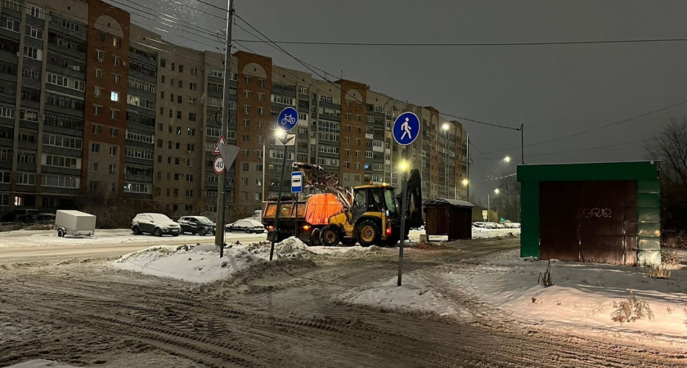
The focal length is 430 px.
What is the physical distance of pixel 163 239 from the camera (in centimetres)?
2716

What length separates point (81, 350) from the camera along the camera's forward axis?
4.79 metres

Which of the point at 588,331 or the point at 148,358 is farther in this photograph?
the point at 588,331

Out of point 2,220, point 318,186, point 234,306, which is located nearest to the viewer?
point 234,306

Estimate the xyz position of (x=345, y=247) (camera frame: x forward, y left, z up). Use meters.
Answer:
(18.12, -0.09, -2.70)

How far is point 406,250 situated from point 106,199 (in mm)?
42600

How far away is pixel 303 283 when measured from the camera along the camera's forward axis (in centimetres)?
987

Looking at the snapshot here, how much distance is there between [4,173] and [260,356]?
176 feet

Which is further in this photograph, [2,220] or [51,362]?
[2,220]

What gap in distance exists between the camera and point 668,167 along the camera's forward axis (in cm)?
3772

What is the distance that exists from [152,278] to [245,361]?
6.97 meters

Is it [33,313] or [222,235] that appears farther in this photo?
[222,235]

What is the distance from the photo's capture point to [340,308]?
7.27m

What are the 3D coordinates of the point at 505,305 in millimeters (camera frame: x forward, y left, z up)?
(7336, -2781, -2091)

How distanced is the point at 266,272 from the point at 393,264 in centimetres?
445

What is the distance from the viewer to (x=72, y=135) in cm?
5069

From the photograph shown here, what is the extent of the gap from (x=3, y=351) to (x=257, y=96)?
216 feet

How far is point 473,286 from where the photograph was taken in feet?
29.8

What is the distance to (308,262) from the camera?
42.1 feet

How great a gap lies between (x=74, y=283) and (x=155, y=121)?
5744 centimetres

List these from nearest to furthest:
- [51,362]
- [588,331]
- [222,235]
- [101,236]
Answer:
1. [51,362]
2. [588,331]
3. [222,235]
4. [101,236]

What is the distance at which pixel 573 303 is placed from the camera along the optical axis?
6.88 m

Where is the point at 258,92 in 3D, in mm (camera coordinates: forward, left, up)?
(67875, 13485, 14657)
